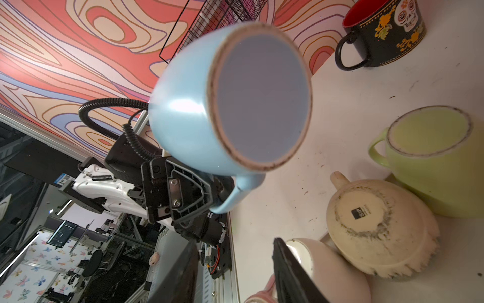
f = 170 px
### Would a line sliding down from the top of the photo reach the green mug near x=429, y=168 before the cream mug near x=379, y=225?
Yes

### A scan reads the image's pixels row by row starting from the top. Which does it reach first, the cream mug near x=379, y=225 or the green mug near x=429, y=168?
The green mug

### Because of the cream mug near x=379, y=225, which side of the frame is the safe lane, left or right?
Left

